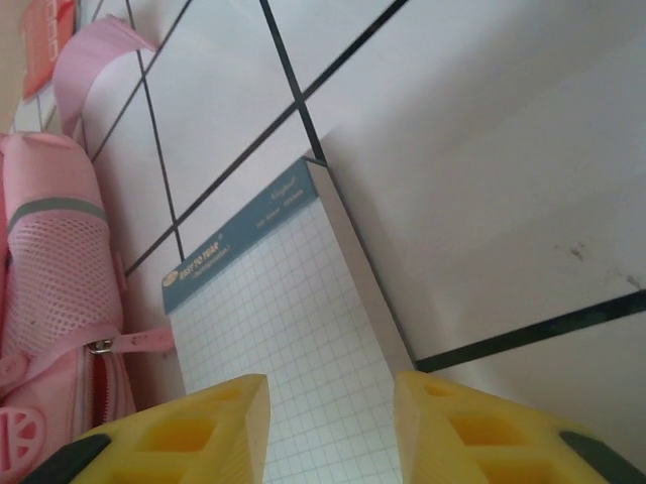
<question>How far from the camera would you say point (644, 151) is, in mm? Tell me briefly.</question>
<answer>Point (644, 151) has a depth from the camera of 79 millimetres.</answer>
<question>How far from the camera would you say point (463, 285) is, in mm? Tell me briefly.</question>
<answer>Point (463, 285) has a depth from the camera of 103 millimetres.</answer>
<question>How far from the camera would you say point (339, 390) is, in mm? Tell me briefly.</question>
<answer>Point (339, 390) has a depth from the camera of 112 millimetres.</answer>
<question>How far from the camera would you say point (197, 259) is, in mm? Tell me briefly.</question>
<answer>Point (197, 259) has a depth from the camera of 155 millimetres.</answer>
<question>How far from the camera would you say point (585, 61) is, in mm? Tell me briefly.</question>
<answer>Point (585, 61) has a depth from the camera of 86 millimetres.</answer>
